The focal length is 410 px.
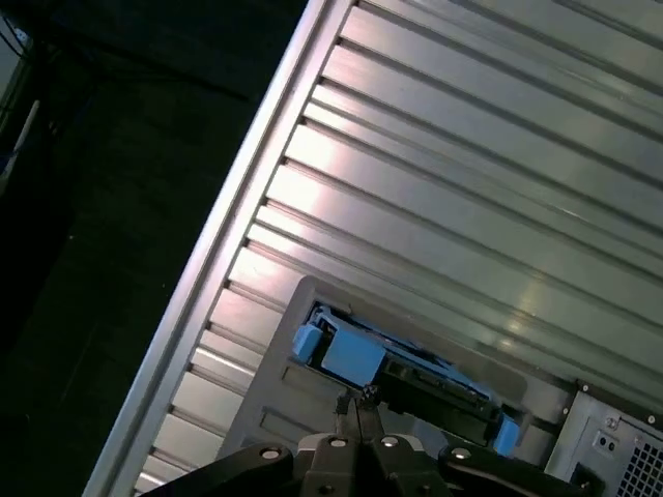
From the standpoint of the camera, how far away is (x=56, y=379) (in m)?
1.14

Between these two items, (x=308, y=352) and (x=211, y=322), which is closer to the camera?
(x=308, y=352)

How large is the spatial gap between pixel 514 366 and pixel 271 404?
0.21m

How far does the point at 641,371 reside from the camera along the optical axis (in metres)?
0.36

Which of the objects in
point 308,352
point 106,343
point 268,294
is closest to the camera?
point 308,352

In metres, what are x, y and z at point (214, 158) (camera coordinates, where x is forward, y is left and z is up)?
(1.166, 0.327, 0.271)

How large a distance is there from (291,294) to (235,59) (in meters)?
1.06

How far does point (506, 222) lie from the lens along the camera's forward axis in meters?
0.36

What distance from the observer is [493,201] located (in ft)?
1.19

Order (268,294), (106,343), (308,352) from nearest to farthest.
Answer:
1. (308,352)
2. (268,294)
3. (106,343)

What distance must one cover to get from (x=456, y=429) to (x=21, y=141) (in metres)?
1.12

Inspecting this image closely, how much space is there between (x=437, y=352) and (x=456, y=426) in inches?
5.99

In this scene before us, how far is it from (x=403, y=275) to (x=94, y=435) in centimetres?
117.2

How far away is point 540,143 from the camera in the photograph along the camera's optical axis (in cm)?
36.3

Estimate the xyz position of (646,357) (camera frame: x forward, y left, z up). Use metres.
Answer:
(0.360, -0.281, -0.092)

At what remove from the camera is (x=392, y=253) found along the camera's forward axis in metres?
0.36

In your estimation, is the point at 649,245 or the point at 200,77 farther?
the point at 200,77

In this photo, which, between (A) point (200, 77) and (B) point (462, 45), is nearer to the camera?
(B) point (462, 45)

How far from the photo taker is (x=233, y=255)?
1.179ft

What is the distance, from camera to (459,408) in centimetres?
20.4

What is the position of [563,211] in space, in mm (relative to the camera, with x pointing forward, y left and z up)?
(363, -207, 38)

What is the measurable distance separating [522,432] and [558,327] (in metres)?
0.10

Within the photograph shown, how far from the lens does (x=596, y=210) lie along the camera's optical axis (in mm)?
363
